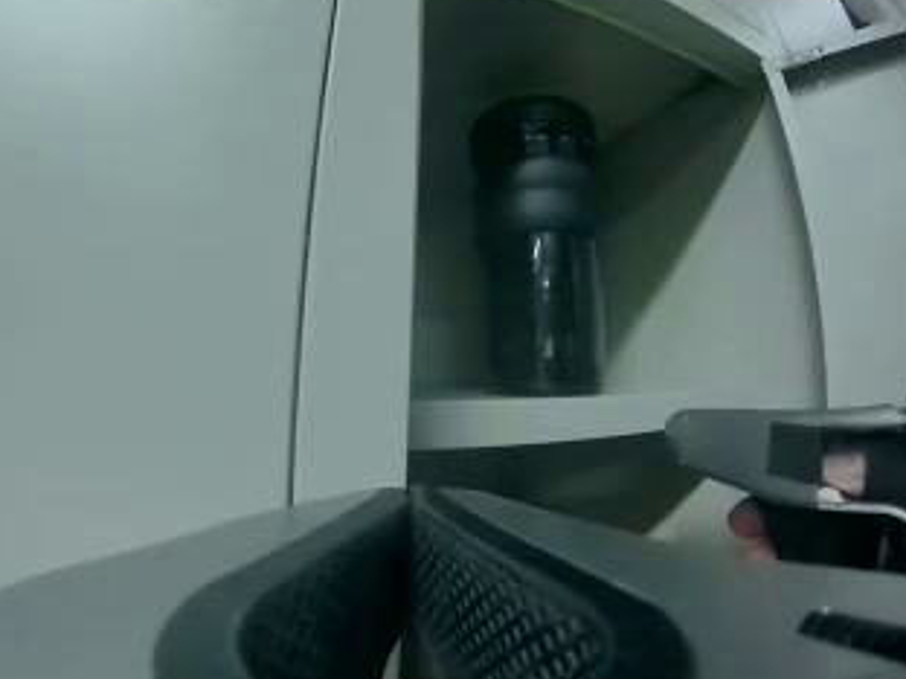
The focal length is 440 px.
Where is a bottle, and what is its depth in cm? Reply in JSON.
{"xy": [541, 248], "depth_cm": 25.4}
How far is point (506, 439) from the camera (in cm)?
18.1
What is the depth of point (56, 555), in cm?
9.0
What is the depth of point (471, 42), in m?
0.274
